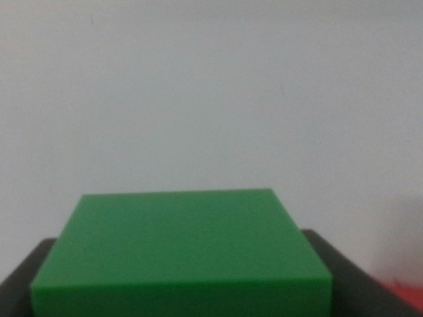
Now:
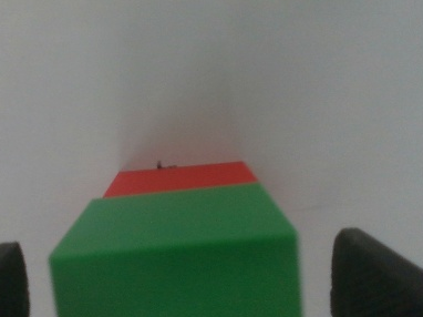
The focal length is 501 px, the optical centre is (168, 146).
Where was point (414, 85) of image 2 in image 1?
out of view
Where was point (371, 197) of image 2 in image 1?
out of view
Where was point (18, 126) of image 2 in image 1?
hidden
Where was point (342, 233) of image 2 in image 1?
on the gripper
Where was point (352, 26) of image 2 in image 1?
out of view
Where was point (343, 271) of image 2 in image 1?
on the gripper
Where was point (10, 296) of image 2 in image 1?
on the gripper
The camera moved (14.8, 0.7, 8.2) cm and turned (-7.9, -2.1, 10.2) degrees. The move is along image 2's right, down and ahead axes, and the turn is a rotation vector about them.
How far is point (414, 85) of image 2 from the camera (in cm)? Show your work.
In image 1: out of view, so can't triangulate
Depth: about 18.3 cm
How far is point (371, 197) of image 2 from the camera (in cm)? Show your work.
In image 1: out of view, so can't triangulate
Depth: about 18.9 cm
